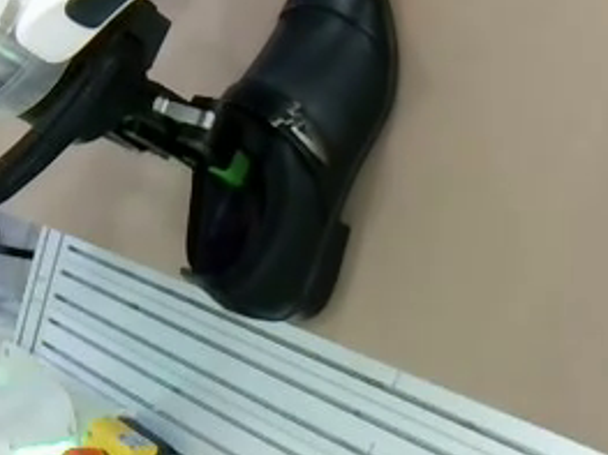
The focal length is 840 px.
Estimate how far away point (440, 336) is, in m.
0.52
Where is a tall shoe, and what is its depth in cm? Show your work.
Position in the image: (306, 114)
Edges: (219, 100), (371, 149)
Apparent size = sqrt((371 - 219)**2 + (149 - 100)**2) = 160 px
Actual size ~ 10.3 cm
Distance from the camera = focal length * actual size / apparent size = 840 * 10.3 / 160 = 54.1 cm
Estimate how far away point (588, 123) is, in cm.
46.0
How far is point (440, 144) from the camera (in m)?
0.52
